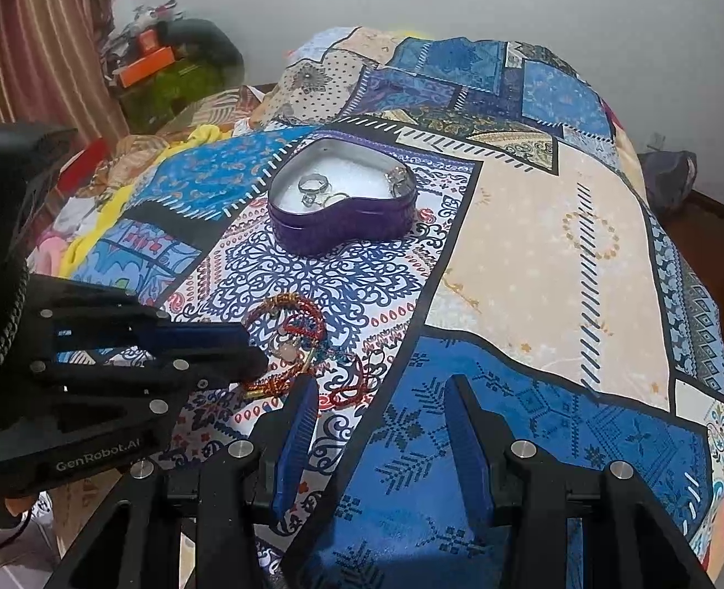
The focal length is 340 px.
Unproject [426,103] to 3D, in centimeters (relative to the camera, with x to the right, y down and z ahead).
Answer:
(10.6, -32.4, 50.8)

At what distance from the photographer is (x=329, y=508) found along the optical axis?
10.4 cm

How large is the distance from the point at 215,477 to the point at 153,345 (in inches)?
3.84

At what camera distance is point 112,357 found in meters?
0.17

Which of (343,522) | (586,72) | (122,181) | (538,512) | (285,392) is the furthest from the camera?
(586,72)

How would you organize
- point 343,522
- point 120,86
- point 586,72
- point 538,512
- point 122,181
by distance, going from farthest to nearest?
point 120,86, point 586,72, point 122,181, point 343,522, point 538,512

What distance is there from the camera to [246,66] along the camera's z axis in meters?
1.49

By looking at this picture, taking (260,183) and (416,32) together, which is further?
(416,32)

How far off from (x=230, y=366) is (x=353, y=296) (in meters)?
0.08

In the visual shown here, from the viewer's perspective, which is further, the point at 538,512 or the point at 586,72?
the point at 586,72

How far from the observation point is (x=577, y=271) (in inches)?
8.12

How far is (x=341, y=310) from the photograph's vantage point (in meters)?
0.18

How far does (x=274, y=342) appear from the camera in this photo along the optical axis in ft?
0.58

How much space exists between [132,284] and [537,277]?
0.30m

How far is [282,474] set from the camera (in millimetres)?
72

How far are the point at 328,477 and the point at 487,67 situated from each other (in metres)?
0.81

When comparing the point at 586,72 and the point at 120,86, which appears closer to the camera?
the point at 586,72

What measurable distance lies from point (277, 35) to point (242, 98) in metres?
0.69

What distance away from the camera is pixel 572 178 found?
0.28 metres

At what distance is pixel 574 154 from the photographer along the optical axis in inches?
11.99

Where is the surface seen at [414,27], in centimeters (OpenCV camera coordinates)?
(21.1, -115.8, 113.2)

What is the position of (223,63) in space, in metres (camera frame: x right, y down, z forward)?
(-0.760, -1.248, 1.426)

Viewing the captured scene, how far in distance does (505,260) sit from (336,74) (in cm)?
61.2
